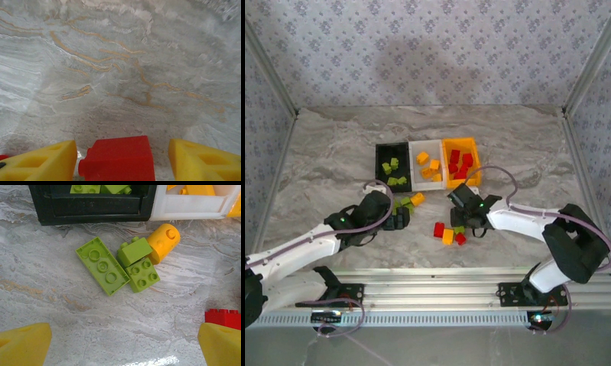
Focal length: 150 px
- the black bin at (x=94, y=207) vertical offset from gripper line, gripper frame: up: 6.9 cm
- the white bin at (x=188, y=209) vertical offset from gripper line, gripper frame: up: 6.7 cm
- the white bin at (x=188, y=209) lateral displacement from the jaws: right: 8.1 cm
